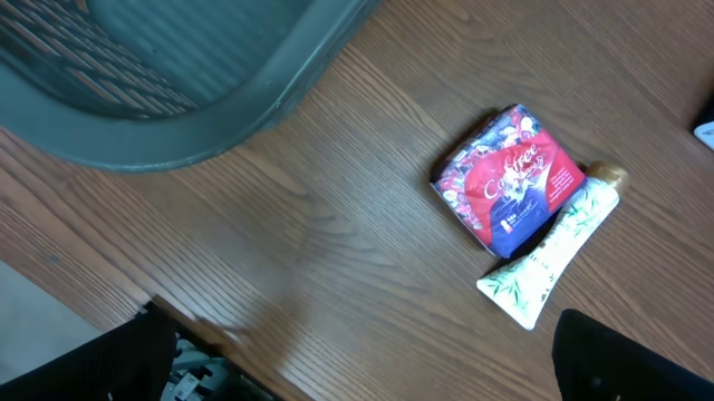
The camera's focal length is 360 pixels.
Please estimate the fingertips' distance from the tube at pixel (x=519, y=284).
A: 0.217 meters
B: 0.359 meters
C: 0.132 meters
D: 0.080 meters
B
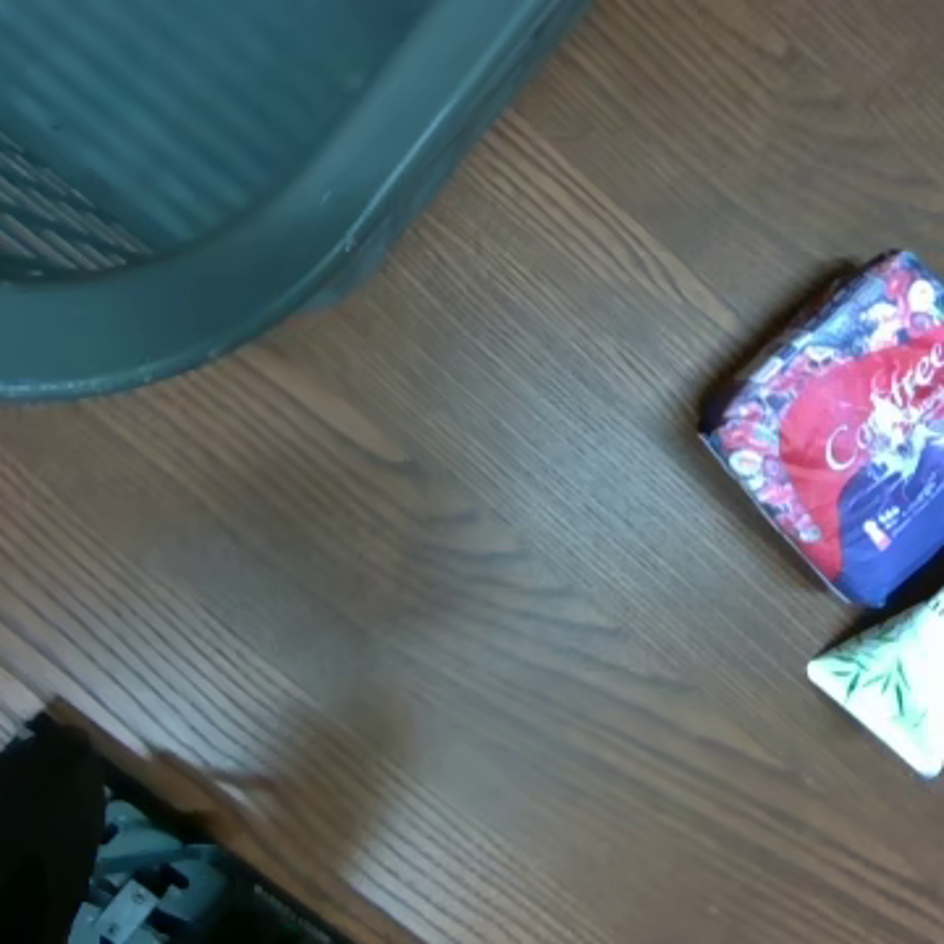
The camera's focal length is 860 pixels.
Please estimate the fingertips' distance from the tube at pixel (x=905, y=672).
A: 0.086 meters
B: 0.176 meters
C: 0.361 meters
C
